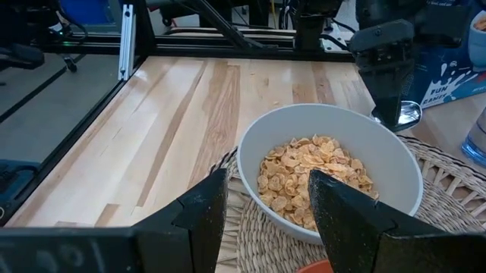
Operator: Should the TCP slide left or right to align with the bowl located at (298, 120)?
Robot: Hmm, right.
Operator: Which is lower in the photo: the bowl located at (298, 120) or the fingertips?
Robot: The fingertips are lower in the photo.
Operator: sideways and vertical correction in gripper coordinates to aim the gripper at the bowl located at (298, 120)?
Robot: Shift 0.05 m to the right and 0.03 m down.
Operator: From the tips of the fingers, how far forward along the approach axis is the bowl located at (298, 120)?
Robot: That'd be 0.20 m.
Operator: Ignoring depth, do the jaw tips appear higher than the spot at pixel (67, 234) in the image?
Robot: Yes.
